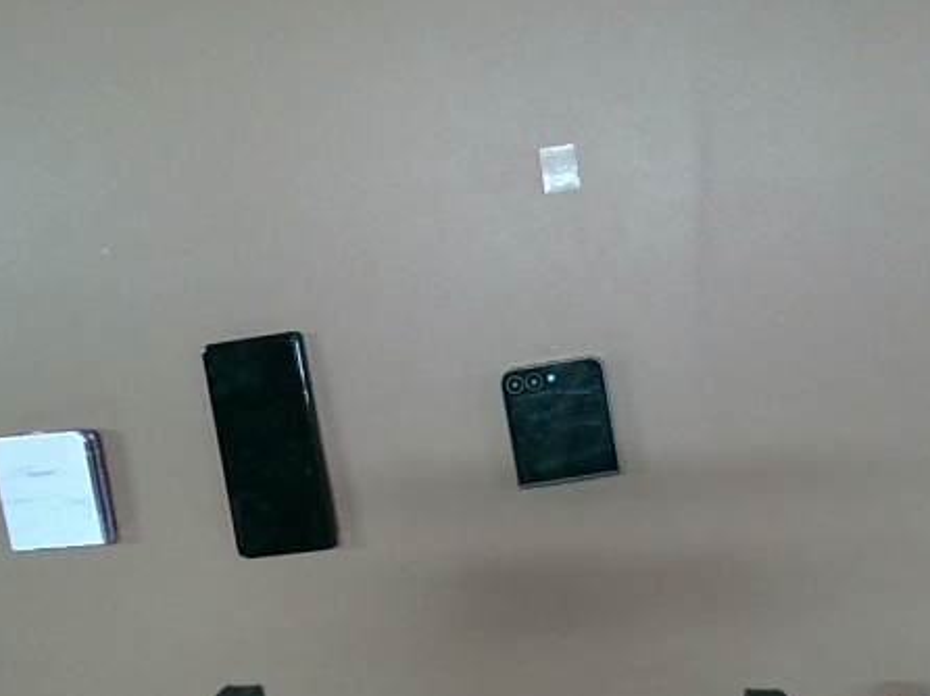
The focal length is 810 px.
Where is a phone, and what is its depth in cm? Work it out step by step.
Position in the image: (280, 492)
Endpoints: (251, 339), (289, 552)
Size in the image = √((289 - 251)² + (552 - 339)²) = 216 px
Actual size ≈ 15.5 cm
Distance from the camera = focal length × actual size / size in the image = 810 × 15.5 / 216 = 58.1 cm
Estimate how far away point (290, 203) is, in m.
0.56
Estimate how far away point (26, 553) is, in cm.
60.4
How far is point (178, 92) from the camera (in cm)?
55.4
